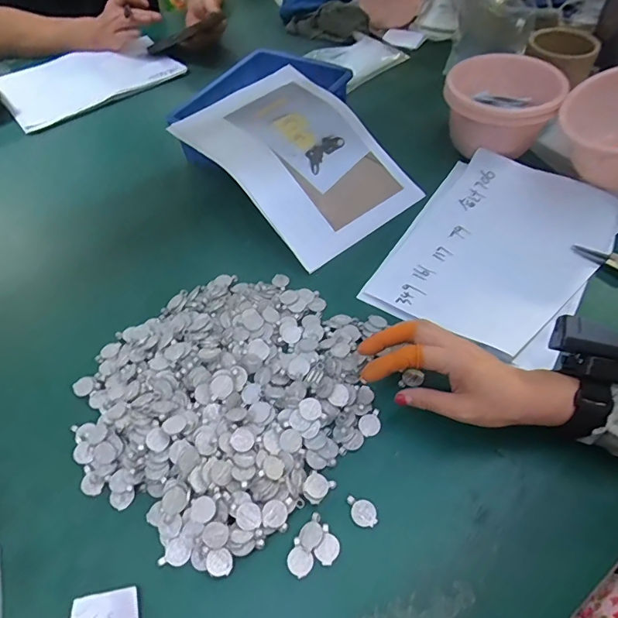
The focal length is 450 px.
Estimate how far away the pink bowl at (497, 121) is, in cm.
64.9
